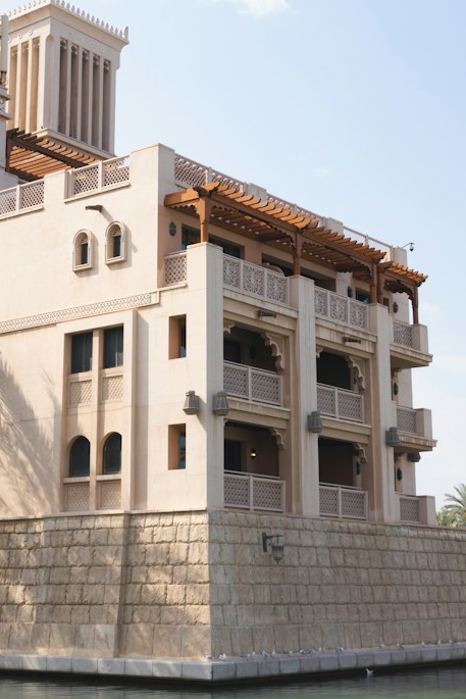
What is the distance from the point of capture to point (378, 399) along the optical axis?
112 ft

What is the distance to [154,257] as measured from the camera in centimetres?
2886

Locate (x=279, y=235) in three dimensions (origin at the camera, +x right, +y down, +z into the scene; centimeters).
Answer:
(124, -304, 3251)

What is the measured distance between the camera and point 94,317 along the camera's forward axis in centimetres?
2976

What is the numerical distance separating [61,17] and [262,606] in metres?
27.4

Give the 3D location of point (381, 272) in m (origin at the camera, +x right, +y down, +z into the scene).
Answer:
(4.31, -2.23, 35.65)

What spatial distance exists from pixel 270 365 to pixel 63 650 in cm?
936

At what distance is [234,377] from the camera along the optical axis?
29.0 metres

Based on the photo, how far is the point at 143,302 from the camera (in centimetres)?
2886

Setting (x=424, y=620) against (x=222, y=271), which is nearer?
(x=222, y=271)

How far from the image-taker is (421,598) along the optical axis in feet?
111

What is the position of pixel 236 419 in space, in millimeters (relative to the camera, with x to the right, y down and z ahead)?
(65, 1650, 29030)

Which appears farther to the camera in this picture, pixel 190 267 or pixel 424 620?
pixel 424 620

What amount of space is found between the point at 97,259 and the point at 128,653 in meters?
9.43

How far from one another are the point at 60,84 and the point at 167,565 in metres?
25.0

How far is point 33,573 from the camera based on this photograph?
29378mm

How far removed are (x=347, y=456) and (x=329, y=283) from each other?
5.14 metres

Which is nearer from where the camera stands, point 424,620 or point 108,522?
point 108,522

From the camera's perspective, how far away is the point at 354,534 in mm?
31724

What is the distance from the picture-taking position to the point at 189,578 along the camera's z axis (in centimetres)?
2652

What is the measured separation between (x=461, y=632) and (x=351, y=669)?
7.07m
